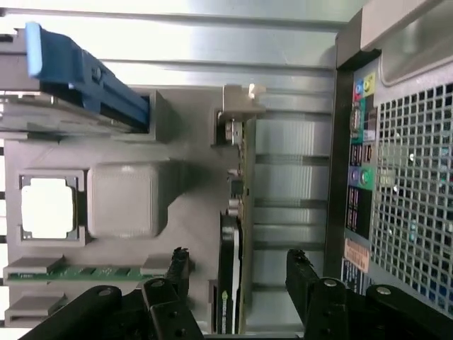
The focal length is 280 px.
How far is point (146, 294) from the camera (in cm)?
9.7
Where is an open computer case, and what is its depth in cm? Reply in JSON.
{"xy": [410, 177], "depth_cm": 16.0}
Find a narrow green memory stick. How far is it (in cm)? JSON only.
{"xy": [92, 271], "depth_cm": 23.6}
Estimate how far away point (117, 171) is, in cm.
10.5
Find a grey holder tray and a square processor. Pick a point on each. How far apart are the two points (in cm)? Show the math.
Grey holder tray: at (191, 205), depth ≈ 24.7 cm
Square processor: at (46, 207), depth ≈ 22.7 cm
Gap across the image ≈ 11.7 cm
Depth gap = 24.7 - 22.7 = 2.0 cm
Total distance = √(gap across the image² + depth gap²) = √(11.7² + 2.0²) = 11.9 cm
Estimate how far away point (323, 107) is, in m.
0.250
